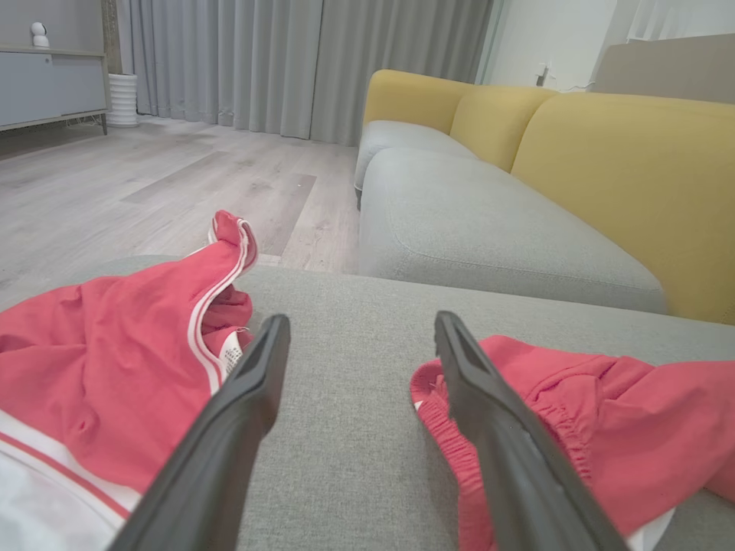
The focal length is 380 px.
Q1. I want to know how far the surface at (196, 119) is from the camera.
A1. 3.578 meters

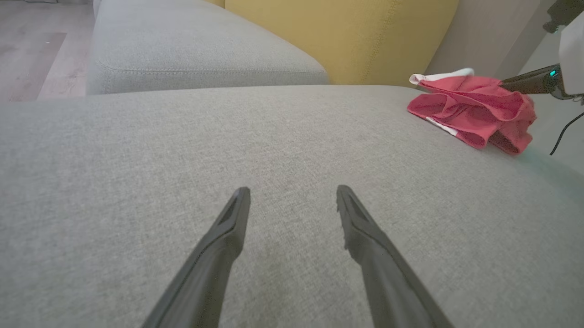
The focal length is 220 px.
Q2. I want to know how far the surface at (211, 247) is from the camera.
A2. 0.073 meters

